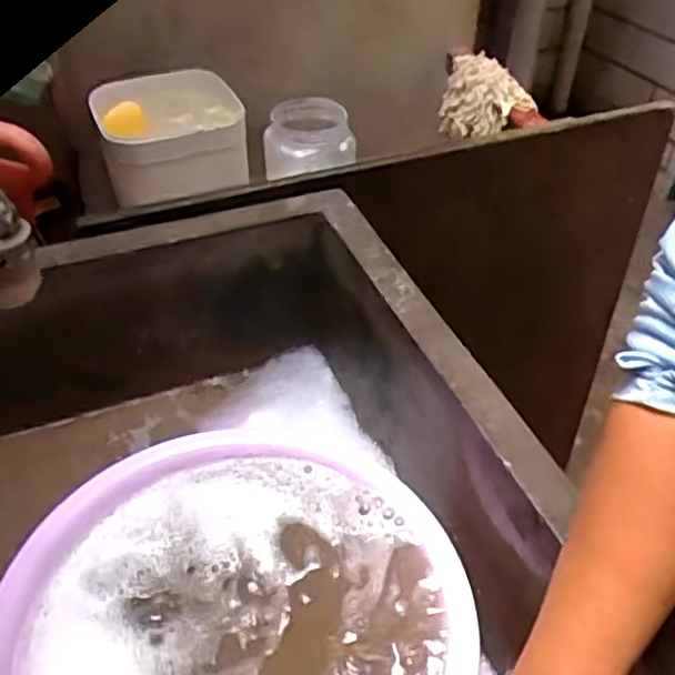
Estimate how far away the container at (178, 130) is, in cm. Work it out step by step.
Opposite edges: (101, 149), (245, 121)
Actual span ≈ 16.4 cm
Span in the image = √((245 − 101)² + (149 − 121)²) = 147 px
Focal length ≈ 690 px
Distance from the camera = focal length × actual span / span in the image = 690 × 16.4 / 147 = 77.0 cm
